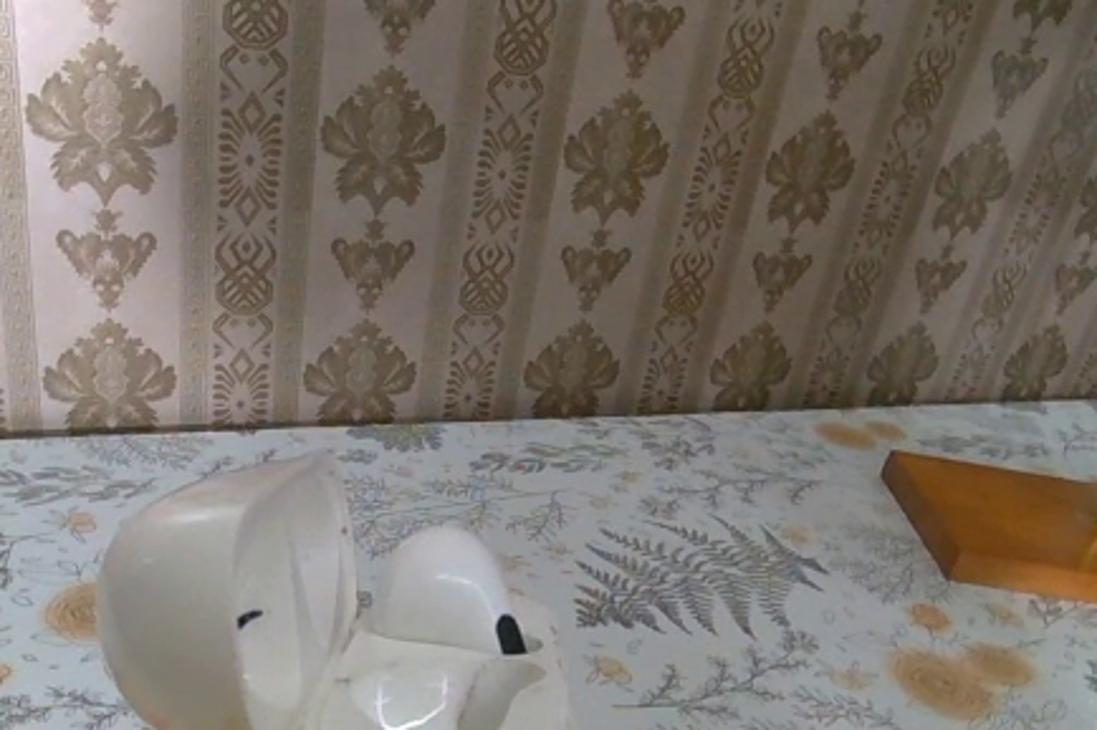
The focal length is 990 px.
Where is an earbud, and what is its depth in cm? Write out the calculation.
Location: (443, 597)
Edge pixels: (383, 577), (508, 596)
Span in the image = sqrt((508 - 383)^2 + (596 - 577)^2) = 126 px
Real span ≈ 1.2 cm
Distance from the camera = focal length * real span / span in the image = 990 * 1.2 / 126 = 9.4 cm
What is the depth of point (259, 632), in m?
0.076
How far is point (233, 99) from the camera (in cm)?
48.6
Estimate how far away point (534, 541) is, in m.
0.497
